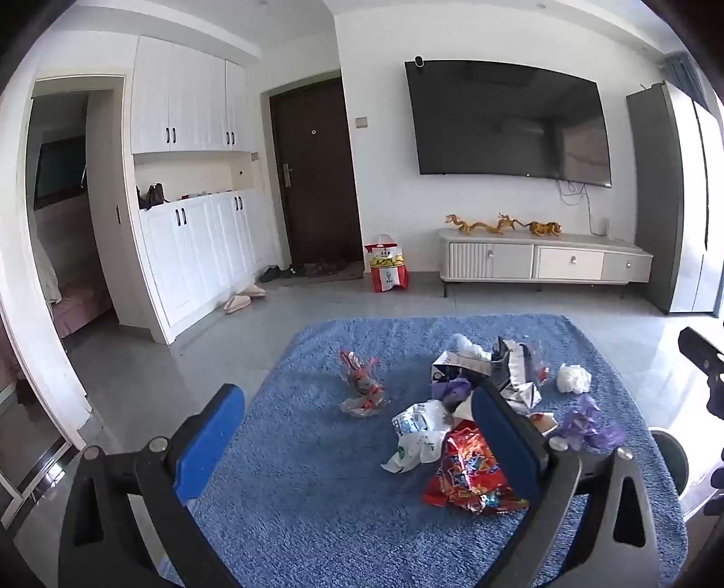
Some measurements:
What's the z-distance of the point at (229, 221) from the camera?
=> 2.20 metres
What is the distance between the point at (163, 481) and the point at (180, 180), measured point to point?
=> 2.56 metres
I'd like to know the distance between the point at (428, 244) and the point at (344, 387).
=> 1.71 metres
